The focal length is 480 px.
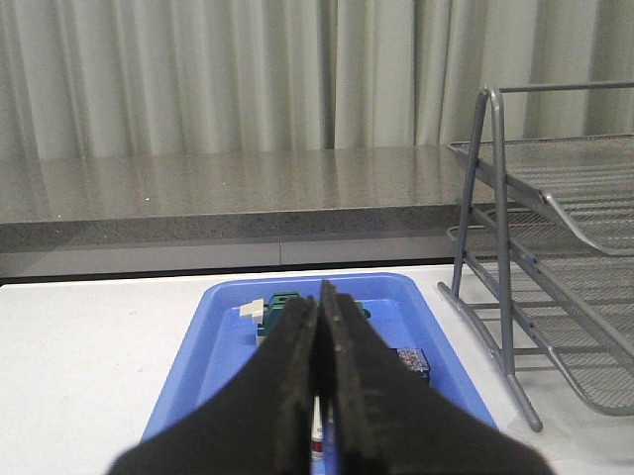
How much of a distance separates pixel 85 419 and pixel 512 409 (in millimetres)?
374

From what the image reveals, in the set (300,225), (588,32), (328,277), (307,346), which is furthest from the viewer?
(588,32)

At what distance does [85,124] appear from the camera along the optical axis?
122.2 centimetres

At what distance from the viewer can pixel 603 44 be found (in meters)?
1.19

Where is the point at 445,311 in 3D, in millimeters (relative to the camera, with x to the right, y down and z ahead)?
(156, 117, 596)

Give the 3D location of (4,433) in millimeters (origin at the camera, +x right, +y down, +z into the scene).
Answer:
(-270, 188, 419)

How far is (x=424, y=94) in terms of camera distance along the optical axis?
4.116ft

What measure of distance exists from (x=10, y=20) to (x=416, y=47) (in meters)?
0.97

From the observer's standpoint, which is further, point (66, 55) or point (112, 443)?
point (66, 55)

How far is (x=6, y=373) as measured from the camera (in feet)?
1.67

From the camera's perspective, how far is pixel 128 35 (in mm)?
1177

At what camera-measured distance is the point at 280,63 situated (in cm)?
121.8

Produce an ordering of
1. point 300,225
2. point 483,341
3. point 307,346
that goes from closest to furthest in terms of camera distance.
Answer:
point 307,346, point 483,341, point 300,225

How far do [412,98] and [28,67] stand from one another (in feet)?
3.05

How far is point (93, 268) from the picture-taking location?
73.2 centimetres

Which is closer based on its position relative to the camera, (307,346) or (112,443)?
(307,346)

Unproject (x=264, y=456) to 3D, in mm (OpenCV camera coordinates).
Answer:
(-6, 29, 58)

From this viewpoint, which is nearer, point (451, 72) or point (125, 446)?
point (125, 446)

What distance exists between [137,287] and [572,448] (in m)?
0.56

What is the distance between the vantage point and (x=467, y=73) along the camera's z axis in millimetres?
1244

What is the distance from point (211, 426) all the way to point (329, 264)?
2.233ft

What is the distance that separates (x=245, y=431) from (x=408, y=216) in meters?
0.67

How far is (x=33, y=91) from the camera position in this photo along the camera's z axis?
1.17 m
